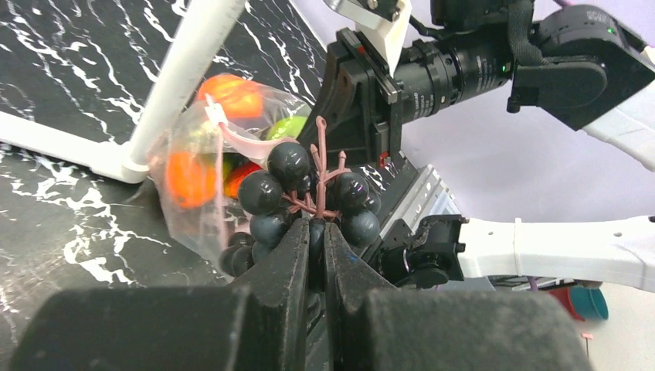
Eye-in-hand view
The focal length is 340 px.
how far away is the grapes at (305, 189) from the camera in this shot
(Unit: centimetres) Round it.
Answer:
approximately 16 cm
Which is nearer to us in this shot, point (337, 148) or point (98, 89)?
Answer:
point (337, 148)
What's the z-distance of point (510, 28) from the camera (centimetres)? Round it.
Answer:
approximately 23 cm
Is it the case that point (102, 68) lies farther from the camera than point (365, 281)? True or false?
Answer:
true
Let me check the distance from the grapes at (305, 189) to point (365, 281). (Unit: centimetres) Round it.
Answer:
approximately 8 cm
Tell me the distance from the viewpoint to point (627, 39). (Unit: centimetres) Round it.
Answer:
approximately 23 cm
Camera-to-point (342, 53) range (centimetres)? Round it.
Answer:
approximately 24 cm
